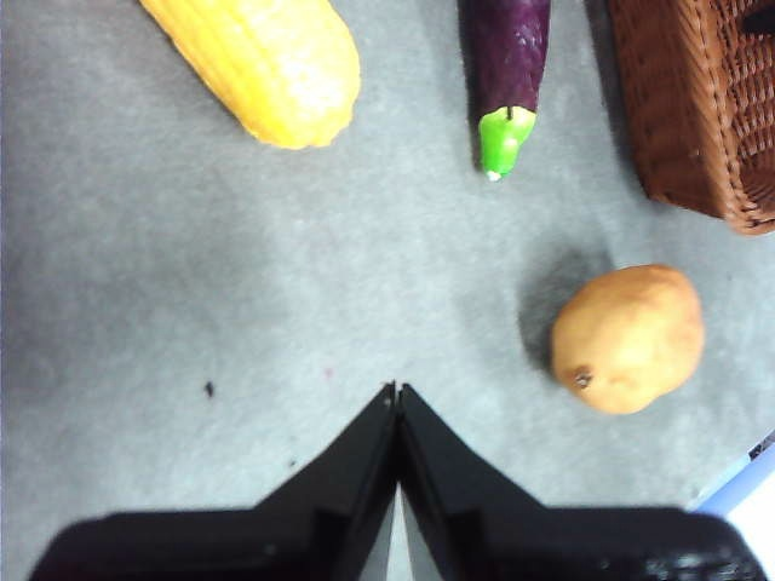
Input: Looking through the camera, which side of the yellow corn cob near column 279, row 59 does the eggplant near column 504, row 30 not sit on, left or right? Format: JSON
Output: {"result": "left"}
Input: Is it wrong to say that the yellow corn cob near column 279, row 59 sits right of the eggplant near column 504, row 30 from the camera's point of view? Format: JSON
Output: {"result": "yes"}
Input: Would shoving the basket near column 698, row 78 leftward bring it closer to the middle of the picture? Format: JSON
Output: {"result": "yes"}
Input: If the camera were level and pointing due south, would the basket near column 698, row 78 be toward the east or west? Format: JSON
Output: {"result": "west"}
